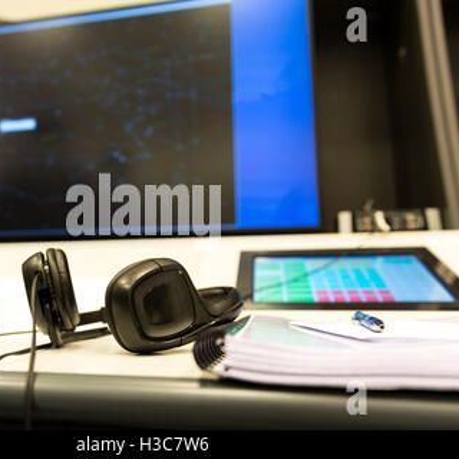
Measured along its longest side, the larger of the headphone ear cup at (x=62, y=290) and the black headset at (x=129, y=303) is the black headset.
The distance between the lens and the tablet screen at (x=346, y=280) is 697 mm.
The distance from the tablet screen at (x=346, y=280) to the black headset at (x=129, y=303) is 322 mm.
